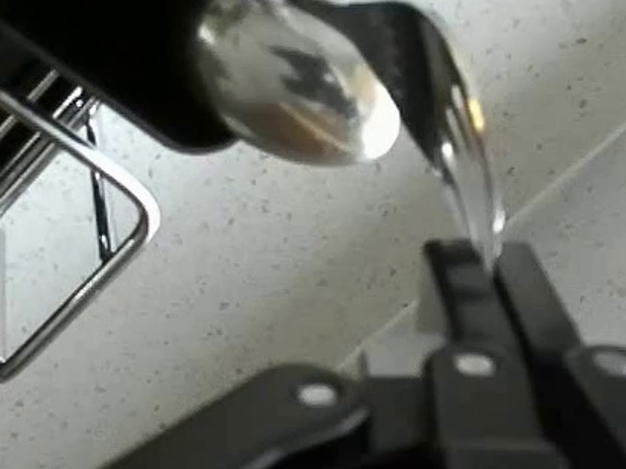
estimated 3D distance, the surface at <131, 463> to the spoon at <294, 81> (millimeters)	111
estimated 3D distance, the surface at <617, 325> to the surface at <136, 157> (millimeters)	201
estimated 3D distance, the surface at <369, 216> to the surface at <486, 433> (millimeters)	380
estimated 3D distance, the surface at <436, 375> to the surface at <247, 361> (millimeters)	398
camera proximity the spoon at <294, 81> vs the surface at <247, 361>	spoon at <294, 81>
